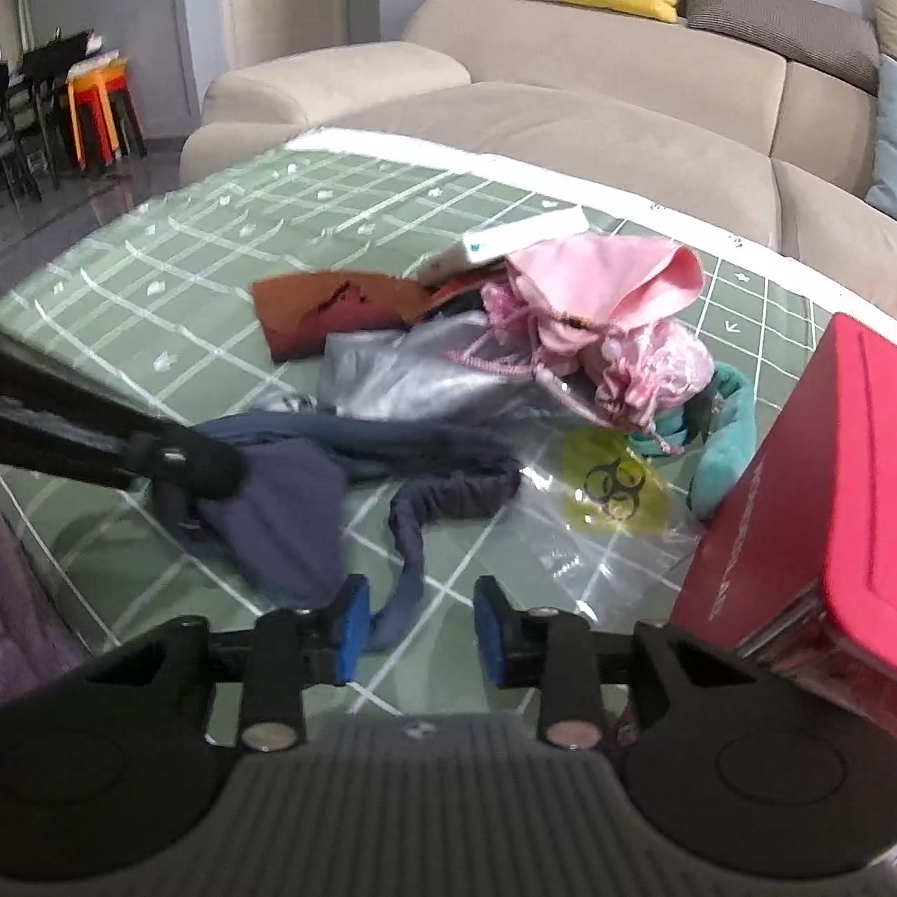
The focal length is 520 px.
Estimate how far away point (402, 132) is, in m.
0.598
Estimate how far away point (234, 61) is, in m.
1.759
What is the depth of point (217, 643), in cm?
9.2
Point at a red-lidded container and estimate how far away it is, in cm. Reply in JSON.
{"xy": [839, 568], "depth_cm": 6.3}
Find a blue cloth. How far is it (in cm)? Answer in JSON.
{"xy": [279, 530], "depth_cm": 17.7}
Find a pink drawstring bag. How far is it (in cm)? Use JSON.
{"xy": [594, 303], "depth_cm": 20.0}
